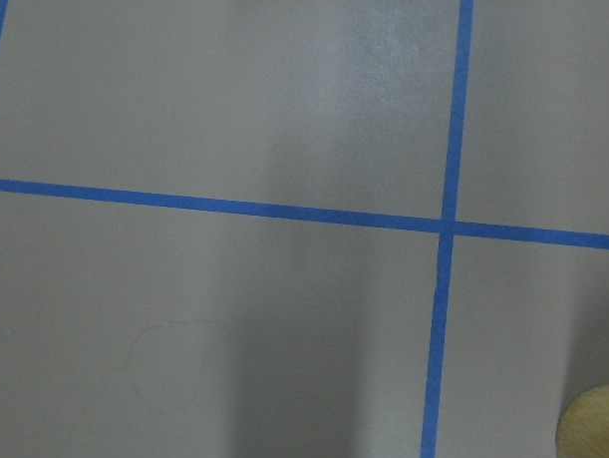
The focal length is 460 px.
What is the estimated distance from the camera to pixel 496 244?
0.330 metres

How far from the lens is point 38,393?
36.5 centimetres

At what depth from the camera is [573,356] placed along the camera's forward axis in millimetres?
315

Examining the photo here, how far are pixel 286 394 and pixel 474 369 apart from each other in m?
0.136

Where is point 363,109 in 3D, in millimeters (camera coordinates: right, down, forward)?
(45, -92, 355)

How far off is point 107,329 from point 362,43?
0.301 m

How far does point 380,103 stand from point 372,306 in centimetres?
15.4

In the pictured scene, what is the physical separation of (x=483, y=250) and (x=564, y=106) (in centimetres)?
12.1

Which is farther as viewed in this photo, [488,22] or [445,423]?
[488,22]

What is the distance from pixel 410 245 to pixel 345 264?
0.050 meters

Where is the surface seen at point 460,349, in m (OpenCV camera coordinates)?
(0.111, 0.085, 0.326)

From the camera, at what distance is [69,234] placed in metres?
0.377

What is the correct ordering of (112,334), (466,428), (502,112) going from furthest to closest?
(112,334) → (502,112) → (466,428)

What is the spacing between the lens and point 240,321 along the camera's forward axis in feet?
1.147

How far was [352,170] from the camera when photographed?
351mm

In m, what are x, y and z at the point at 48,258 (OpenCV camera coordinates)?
(-0.210, 0.025, 0.377)

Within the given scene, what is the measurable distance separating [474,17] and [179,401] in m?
0.368

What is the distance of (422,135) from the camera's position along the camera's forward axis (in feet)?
1.137

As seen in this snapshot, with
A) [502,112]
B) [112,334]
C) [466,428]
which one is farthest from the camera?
[112,334]

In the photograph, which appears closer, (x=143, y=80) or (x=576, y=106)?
(x=576, y=106)

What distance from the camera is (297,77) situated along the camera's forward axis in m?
0.365

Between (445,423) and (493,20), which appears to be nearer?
(445,423)

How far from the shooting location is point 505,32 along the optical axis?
34.6cm
